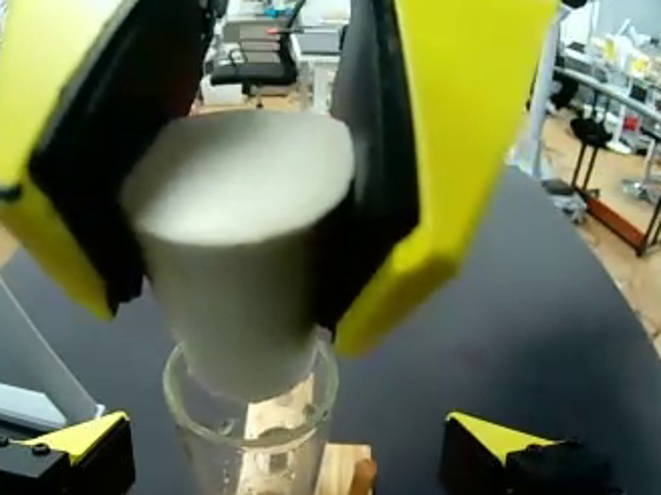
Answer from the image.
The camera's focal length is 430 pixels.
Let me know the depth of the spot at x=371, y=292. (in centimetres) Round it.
7
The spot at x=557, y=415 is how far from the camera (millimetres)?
276
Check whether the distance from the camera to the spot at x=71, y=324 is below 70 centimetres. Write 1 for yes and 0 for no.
1
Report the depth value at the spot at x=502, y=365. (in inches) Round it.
13
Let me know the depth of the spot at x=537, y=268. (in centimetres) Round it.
43
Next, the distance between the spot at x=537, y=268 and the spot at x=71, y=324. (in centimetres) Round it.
47
